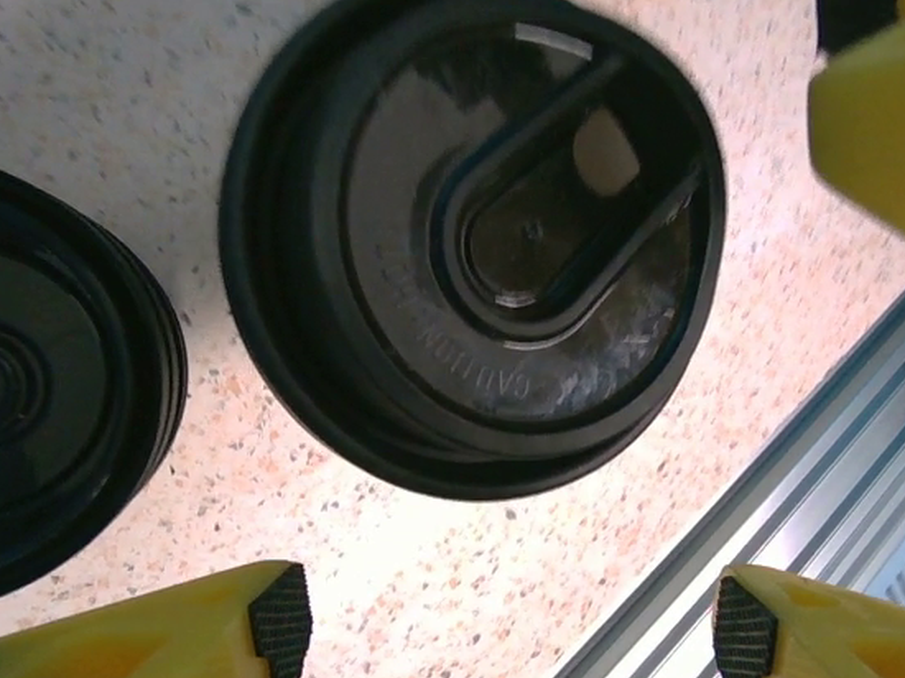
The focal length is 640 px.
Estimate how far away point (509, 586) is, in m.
0.245
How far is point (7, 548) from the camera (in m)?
0.130
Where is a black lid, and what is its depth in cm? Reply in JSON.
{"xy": [474, 199], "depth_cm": 9.6}
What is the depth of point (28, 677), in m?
0.061
